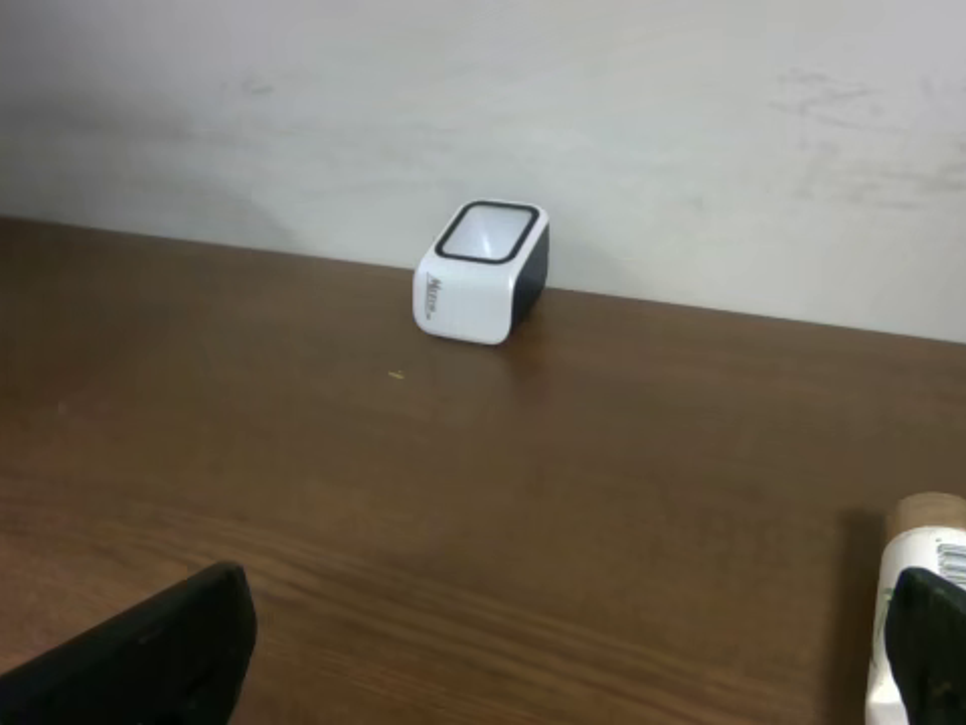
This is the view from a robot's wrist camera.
[request] Is the target, the barcode at <950, 552>, left or right of where the fingers are?
[reply] right
[request] Tell me the distance from the viewpoint to the barcode at <950, 552>.
[reply] 11.0 inches
